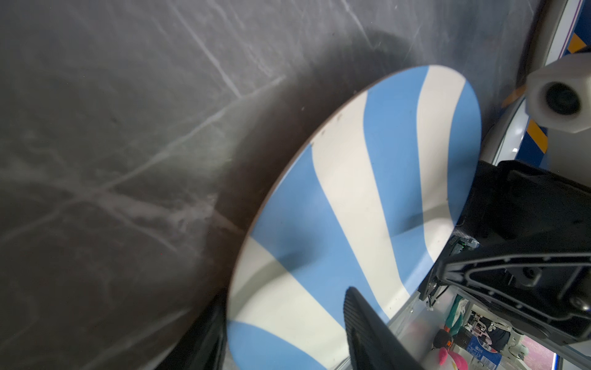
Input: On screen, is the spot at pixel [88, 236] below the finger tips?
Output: no
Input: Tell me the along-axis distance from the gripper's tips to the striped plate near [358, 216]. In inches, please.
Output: 1.3 in
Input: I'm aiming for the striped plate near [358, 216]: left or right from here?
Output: right
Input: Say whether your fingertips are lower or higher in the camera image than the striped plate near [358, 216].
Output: lower
